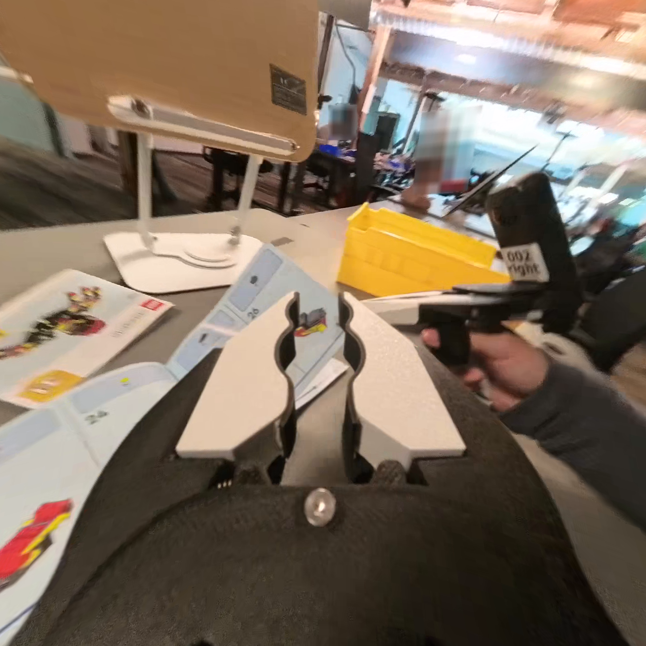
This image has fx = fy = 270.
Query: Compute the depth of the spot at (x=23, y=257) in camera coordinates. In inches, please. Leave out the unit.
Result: 11.5
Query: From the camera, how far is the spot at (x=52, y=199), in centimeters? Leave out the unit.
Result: 204.0
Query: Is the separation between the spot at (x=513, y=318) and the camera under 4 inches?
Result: No
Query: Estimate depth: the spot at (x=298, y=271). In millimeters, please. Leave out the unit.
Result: 206
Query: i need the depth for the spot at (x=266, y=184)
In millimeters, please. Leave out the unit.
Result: 3938
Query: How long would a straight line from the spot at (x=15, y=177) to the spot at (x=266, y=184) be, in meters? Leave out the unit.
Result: 2.551
